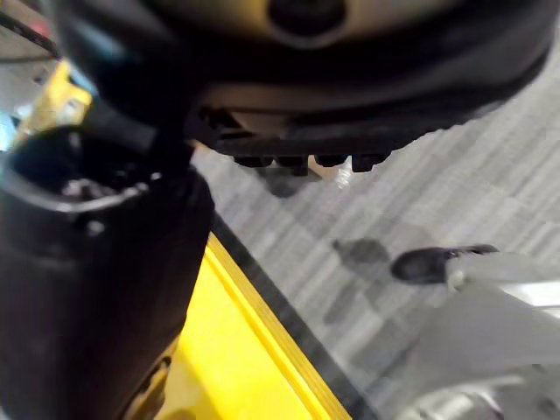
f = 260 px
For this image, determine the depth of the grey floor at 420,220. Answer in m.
0.560 m.
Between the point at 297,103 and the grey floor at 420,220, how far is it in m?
Looks like 0.578 m.
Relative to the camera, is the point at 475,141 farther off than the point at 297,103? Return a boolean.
true
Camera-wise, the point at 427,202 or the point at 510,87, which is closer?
Closer: the point at 510,87
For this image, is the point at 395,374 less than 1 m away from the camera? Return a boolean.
true
